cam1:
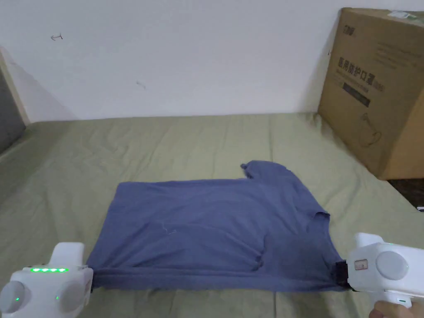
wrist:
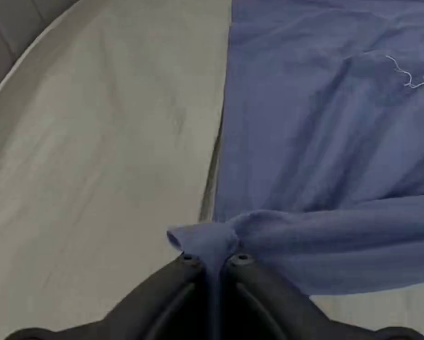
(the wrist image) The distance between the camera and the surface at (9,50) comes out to 46.6 centimeters.
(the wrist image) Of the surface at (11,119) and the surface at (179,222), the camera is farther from the surface at (11,119).
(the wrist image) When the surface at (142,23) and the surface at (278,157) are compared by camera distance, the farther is the surface at (142,23).
